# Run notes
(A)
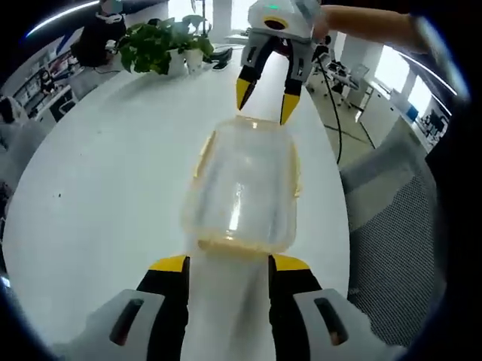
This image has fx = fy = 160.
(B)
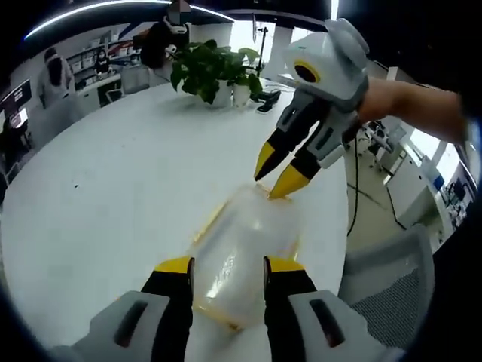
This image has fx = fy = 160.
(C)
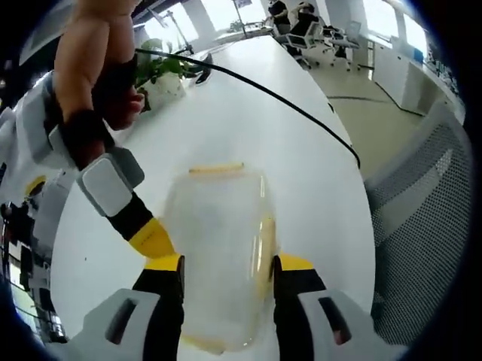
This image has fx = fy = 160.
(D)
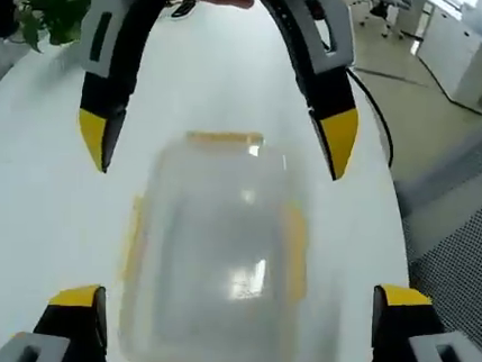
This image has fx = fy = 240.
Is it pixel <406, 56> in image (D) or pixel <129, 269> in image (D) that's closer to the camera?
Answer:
Pixel <129, 269> in image (D).
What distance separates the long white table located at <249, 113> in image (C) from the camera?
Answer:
32.4 cm.
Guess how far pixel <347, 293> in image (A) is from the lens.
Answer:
14.8 cm.
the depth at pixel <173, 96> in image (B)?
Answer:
70.1 cm.
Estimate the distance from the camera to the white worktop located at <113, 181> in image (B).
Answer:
28.0 cm.
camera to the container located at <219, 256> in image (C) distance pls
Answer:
18.7 cm.
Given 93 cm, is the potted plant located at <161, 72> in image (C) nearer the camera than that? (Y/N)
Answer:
Y.
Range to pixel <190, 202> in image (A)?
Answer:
22.0 cm.
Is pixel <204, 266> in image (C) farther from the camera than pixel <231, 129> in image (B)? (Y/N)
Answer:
N.
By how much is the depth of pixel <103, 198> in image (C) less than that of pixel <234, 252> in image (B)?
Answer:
16.3 cm.
